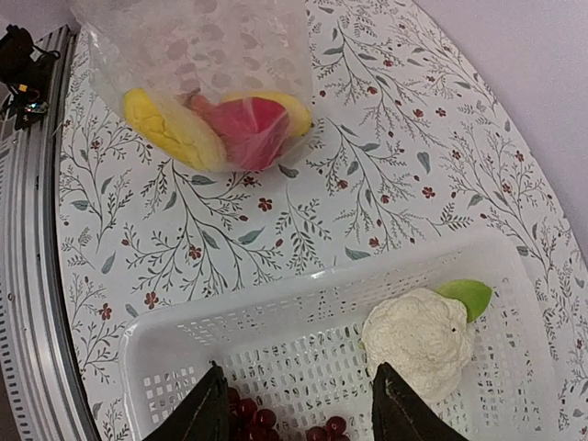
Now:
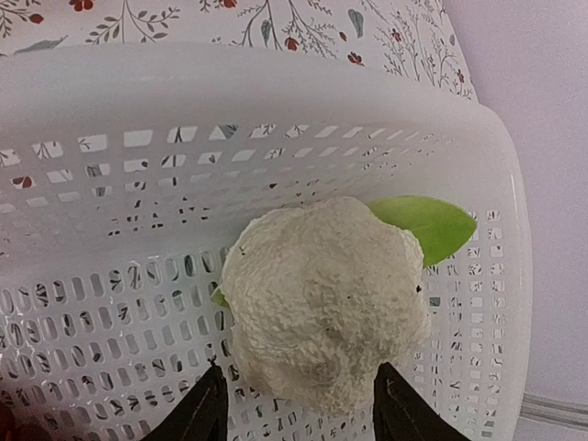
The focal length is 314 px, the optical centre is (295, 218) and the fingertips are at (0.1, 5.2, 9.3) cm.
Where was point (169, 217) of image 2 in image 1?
[336, 310]
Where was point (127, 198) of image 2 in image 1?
[316, 305]
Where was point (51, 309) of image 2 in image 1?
[279, 357]
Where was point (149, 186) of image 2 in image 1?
[327, 299]
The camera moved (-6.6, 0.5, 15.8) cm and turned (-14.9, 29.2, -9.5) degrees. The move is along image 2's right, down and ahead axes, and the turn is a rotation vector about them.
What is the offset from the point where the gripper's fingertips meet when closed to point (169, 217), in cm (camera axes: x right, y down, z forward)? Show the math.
In image 1: (336, 310)
Lens distortion: small
Without the rotation = (336, 310) rotated by (14.9, -29.2, 9.5) degrees = (161, 220)
Shift in x = 161 − 169 = -8 px, too small to triangulate
Depth by eye ≈ 11.5 cm
Right of the camera ≈ -4.9 cm
Down from the camera ≈ 0.0 cm
From the fingertips = (right, down, depth) − fingertips = (-4.9, 0.0, 11.5) − (0.1, 5.2, 9.3) = (-5.0, -5.2, 2.2) cm
If I closed now, would that point be between the fingertips? no
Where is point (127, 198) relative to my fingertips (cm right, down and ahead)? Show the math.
In image 1: (316, 305)
Lens distortion: too large to triangulate
Depth by eye ≈ 8.7 cm
Right of the camera ≈ -5.2 cm
Down from the camera ≈ -0.6 cm
From the fingertips = (right, down, depth) − fingertips = (-5.2, -0.6, 8.7) − (0.1, 5.2, 9.3) = (-5.3, -5.8, -0.6) cm
If I closed now, would that point be between the fingertips? no
